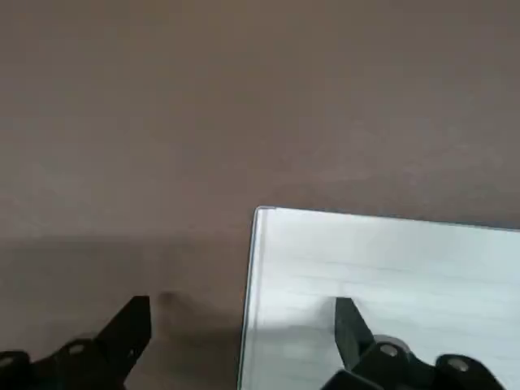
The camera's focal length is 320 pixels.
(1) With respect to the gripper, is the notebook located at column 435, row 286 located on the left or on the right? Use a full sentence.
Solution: To grasp the notebook located at column 435, row 286, the jaws have to slide right.
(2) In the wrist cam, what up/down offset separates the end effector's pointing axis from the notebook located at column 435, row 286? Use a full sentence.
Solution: Seen from the wrist camera, the notebook located at column 435, row 286 sits off the gripper axis vertically, at 0.4 inches up.
